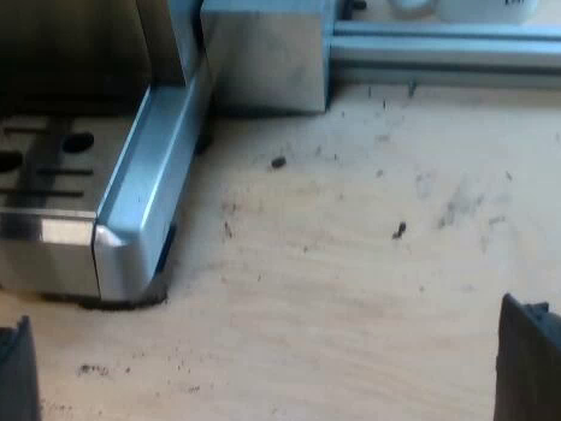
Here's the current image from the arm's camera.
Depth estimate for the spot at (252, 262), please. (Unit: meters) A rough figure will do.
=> 0.43m
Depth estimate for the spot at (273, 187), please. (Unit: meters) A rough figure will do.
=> 0.47m
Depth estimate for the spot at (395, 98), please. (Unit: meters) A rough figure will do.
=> 0.51m
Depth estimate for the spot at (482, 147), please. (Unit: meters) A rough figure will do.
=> 0.47m
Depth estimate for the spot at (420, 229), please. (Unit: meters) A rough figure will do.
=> 0.43m
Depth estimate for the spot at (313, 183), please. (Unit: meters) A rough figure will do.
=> 0.46m
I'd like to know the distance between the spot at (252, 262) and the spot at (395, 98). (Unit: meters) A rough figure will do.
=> 0.17m
